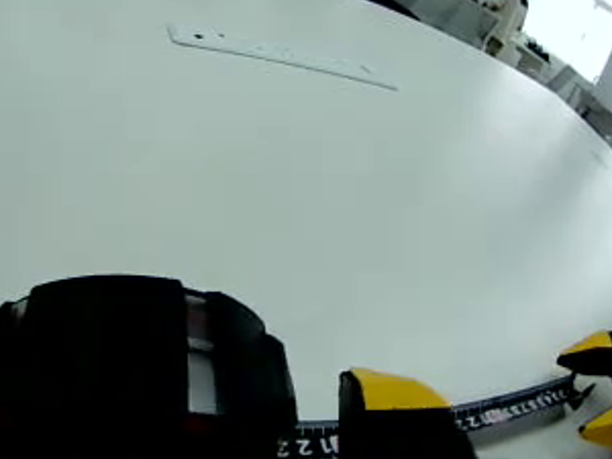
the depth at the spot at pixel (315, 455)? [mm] 154 mm, roughly.
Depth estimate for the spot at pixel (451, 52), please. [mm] I'd say 977 mm.
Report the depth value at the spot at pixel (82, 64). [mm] Approximately 289 mm.
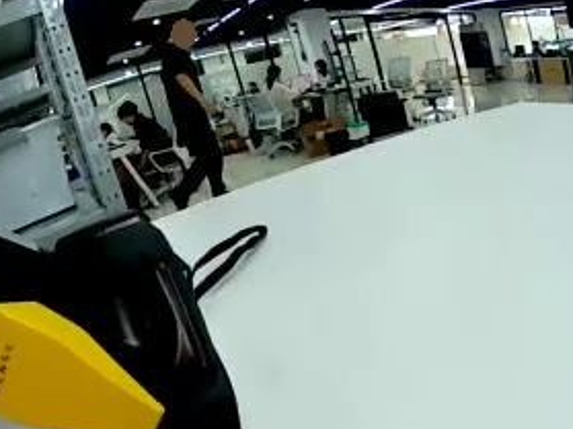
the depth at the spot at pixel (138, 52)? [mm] 5325 mm, roughly.
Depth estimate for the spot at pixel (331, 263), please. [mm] I'd say 280 mm.
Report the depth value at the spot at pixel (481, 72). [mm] Approximately 5676 mm.
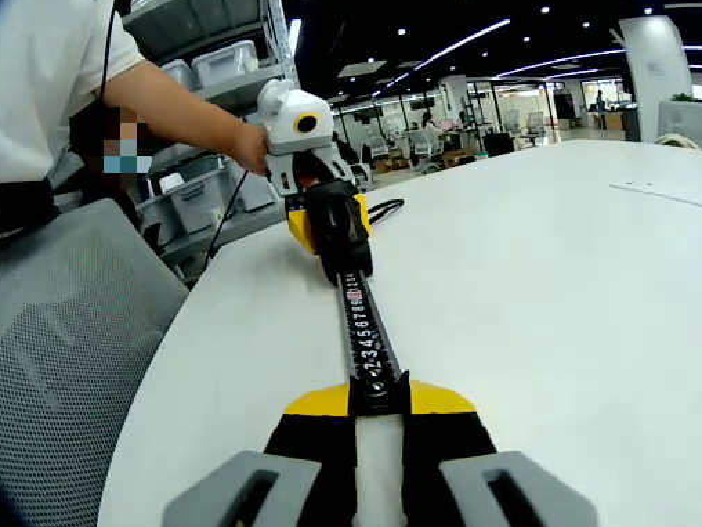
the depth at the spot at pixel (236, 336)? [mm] 221 mm, roughly.
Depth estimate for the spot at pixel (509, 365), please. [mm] I'd say 118 mm.
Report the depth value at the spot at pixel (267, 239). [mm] Approximately 506 mm.
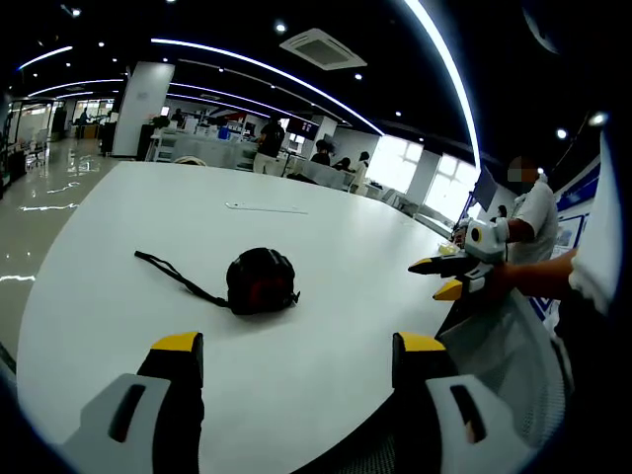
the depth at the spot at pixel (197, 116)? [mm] 5311 mm, roughly.
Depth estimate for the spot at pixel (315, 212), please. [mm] I'd say 815 mm.
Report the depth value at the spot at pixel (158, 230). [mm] Approximately 342 mm.
